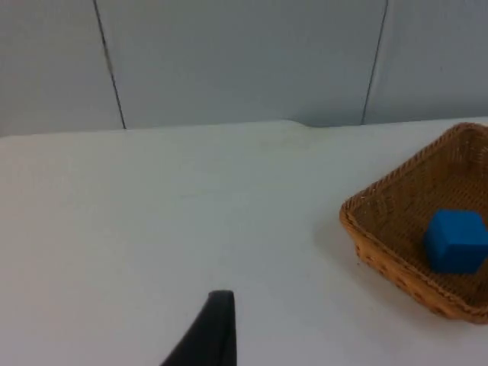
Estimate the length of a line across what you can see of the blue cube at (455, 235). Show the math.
True size ≈ 7.2 cm
Edge pixels: (455, 210), (455, 273)
Apparent size = 273 − 210 = 63 px
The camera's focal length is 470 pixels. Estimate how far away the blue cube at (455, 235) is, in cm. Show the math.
Distance from the camera = focal length × true size ÷ apparent size = 470 × 7.2 ÷ 63 = 53.7 cm
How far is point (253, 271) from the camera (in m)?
0.55
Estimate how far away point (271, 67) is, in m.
0.71
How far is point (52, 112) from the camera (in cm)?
72.7
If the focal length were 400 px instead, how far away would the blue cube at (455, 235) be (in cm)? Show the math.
Distance from the camera = focal length × true size ÷ apparent size = 400 × 7.2 ÷ 63 = 45.7 cm
